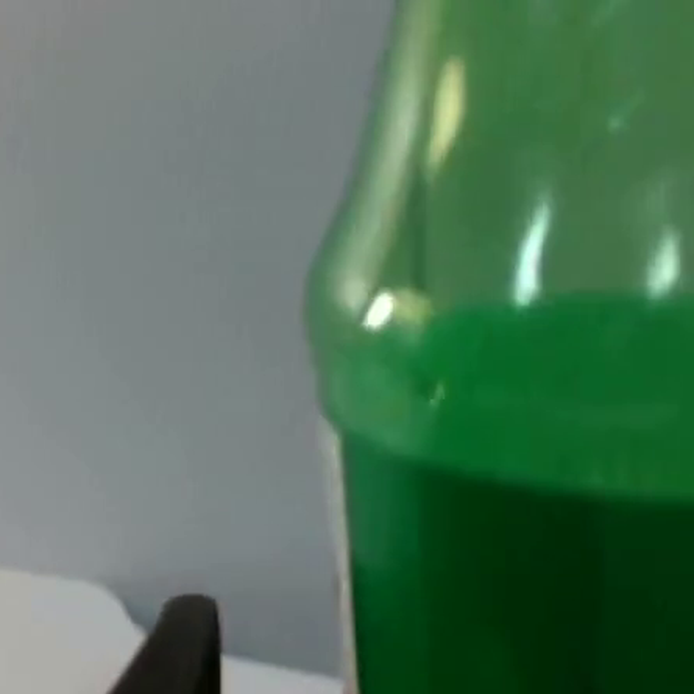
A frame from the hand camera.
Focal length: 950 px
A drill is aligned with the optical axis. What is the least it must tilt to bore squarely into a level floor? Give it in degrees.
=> 74 deg
